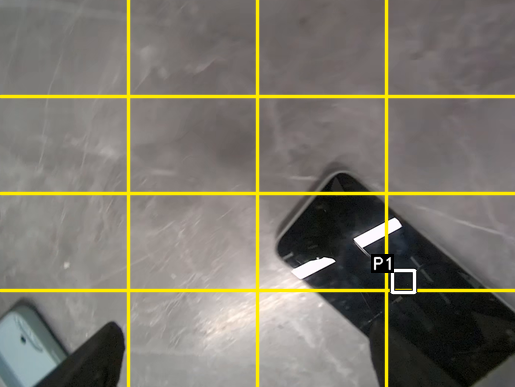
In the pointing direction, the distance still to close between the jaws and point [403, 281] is 54 millimetres.
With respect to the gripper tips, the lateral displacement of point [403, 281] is 102 millimetres to the right.
